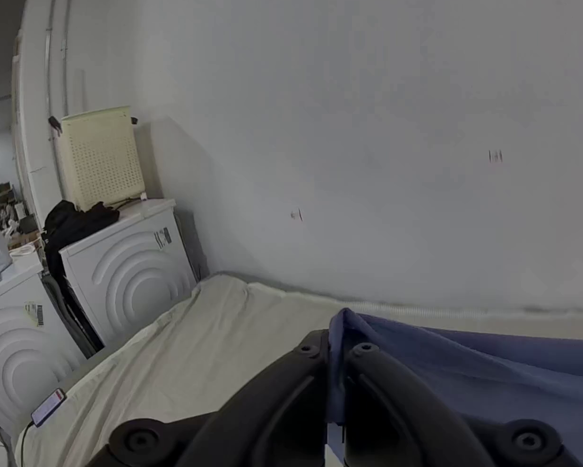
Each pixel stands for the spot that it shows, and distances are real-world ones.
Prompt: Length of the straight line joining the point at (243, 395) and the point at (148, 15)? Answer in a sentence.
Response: As the crow flies, the point at (243, 395) to the point at (148, 15) is 164.7 centimeters.

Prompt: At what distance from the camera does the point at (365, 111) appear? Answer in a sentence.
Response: From the viewpoint of this photo, the point at (365, 111) is 67.3 centimeters away.

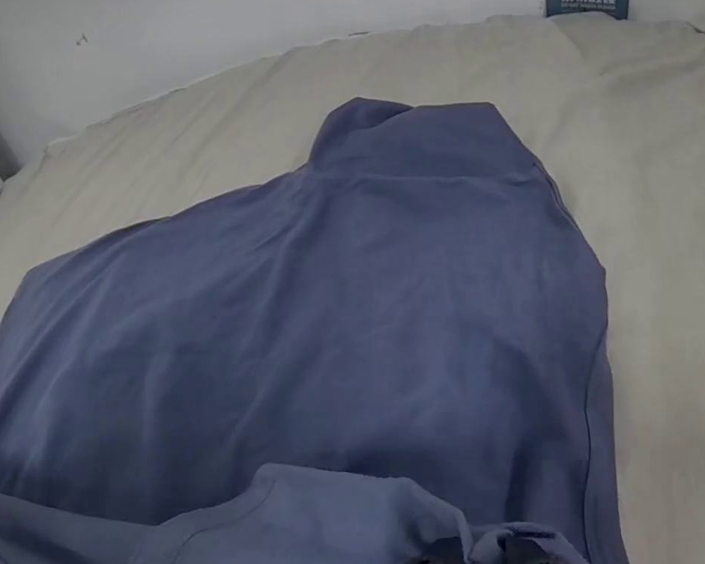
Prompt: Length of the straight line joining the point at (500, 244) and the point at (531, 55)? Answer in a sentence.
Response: As the crow flies, the point at (500, 244) to the point at (531, 55) is 40.9 centimeters.

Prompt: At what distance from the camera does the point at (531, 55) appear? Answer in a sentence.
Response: From the viewpoint of this photo, the point at (531, 55) is 51.2 centimeters away.

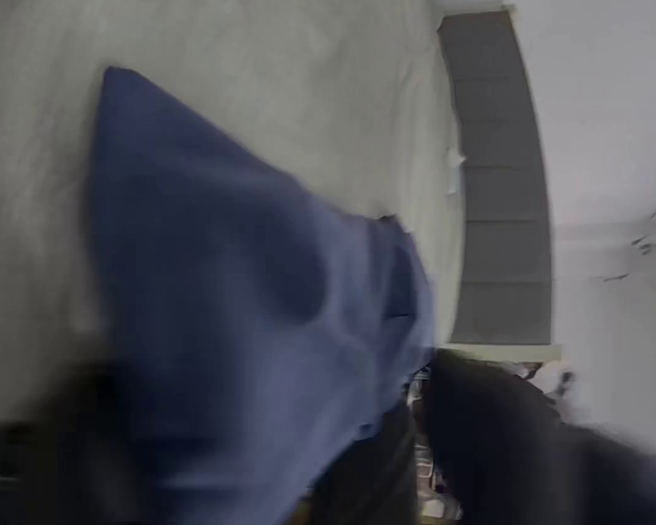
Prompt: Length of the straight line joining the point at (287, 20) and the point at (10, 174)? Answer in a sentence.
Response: As the crow flies, the point at (287, 20) to the point at (10, 174) is 18.5 centimeters.

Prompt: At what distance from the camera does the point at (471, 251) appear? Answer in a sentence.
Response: From the viewpoint of this photo, the point at (471, 251) is 88.2 centimeters away.

